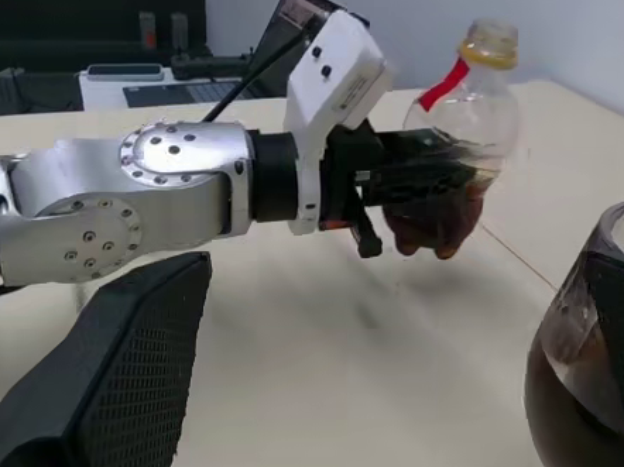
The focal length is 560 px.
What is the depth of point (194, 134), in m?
0.279
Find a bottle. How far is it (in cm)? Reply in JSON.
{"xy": [470, 110], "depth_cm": 31.1}
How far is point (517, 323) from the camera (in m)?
0.377
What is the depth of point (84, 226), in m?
0.249
